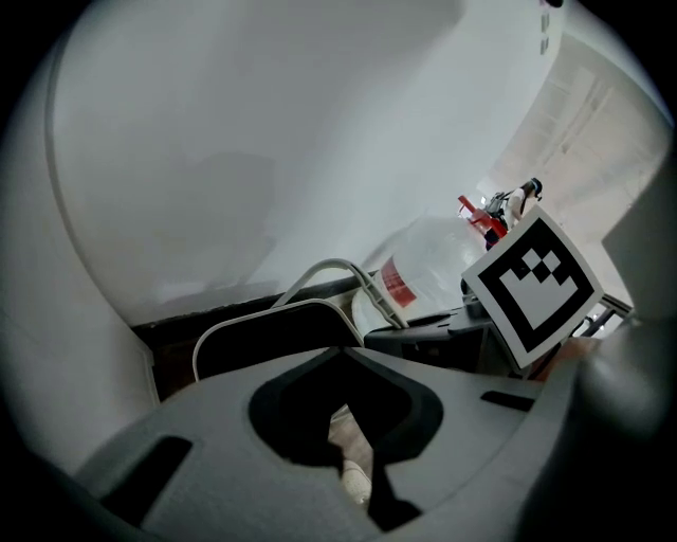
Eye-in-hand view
farther object (pixel (x=392, y=241) | pixel (x=460, y=265)): pixel (x=392, y=241)
pixel (x=392, y=241) / pixel (x=350, y=279) distance: 8.1 in
measured depth of pixel (x=350, y=279): 23.0 in
farther item, pixel (x=363, y=215) vs pixel (x=299, y=234): pixel (x=363, y=215)
camera-to-pixel (x=232, y=240) distance: 7.8 in
